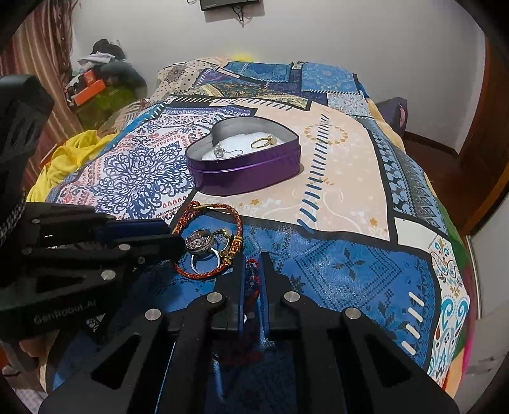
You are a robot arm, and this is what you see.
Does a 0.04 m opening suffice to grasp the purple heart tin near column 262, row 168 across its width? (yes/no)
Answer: No.
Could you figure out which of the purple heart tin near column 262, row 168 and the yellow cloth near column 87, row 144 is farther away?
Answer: The yellow cloth.
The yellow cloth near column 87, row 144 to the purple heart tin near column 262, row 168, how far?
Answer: About 0.739 m.
